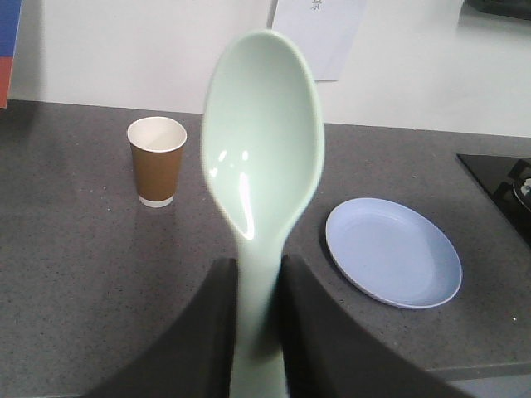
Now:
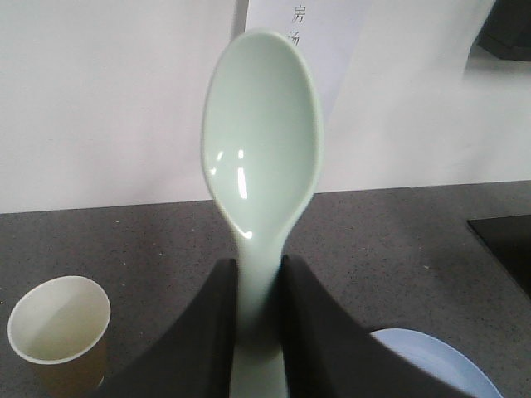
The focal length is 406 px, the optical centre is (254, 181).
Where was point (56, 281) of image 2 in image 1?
[152, 118]
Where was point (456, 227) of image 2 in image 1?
[447, 158]
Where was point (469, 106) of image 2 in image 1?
[463, 58]
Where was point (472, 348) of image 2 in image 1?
[439, 226]
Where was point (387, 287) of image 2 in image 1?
[380, 184]
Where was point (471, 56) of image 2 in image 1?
[463, 11]
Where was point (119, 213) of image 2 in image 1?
[185, 116]
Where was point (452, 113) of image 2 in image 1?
[449, 62]
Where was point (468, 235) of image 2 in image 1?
[456, 163]
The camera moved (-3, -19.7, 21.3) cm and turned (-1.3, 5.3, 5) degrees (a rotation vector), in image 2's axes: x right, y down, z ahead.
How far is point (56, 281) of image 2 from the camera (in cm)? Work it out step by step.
In image 1: (152, 118)
Lens distortion: small
Without the rotation = (152, 118) rotated by (1.3, -5.3, -5) degrees = (105, 118)
Disparity in y = 118 - 281 = -163 px
Pixels from centre = 118 - 181 = -63 px
Depth = (focal length * move down - pixels from centre * move ahead) / disparity = (406 * (-19.7) - (-63) * 21.3) / (-163) = (-7998.2 - (-1341.9)) / (-163) = -6656.3 / (-163) = 40.8 cm
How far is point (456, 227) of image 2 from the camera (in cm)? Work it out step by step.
In image 1: (447, 158)
Lens distortion: small
Without the rotation = (447, 158) rotated by (1.3, -5.3, -5) degrees = (400, 135)
Disparity in y = 135 - 227 = -92 px
Pixels from centre = 135 - 181 = -46 px
Depth = (focal length * move down - pixels from centre * move ahead) / disparity = (406 * (-19.7) - (-46) * 21.3) / (-92) = (-7998.2 - (-979.8)) / (-92) = -7018.4 / (-92) = 76.3 cm
